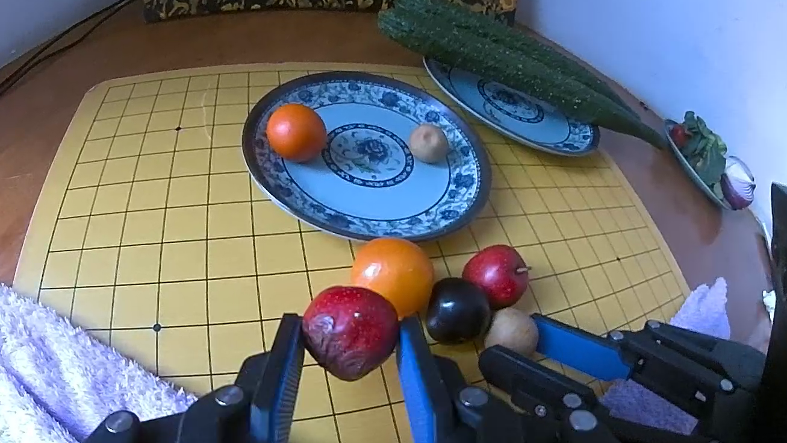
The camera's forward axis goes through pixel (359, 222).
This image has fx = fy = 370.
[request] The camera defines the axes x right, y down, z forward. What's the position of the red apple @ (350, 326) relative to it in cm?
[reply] 0.1, 2.8, 10.5
